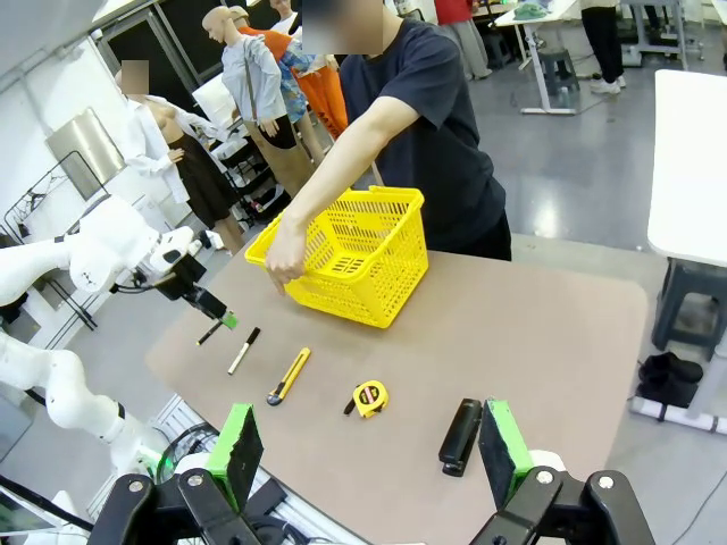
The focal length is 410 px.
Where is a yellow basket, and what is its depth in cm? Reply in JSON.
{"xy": [379, 273], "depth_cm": 74.1}
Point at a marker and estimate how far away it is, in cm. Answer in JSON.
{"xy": [256, 332], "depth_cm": 98.2}
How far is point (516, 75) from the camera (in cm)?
397.3
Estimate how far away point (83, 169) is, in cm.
329.9
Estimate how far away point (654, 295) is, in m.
1.595
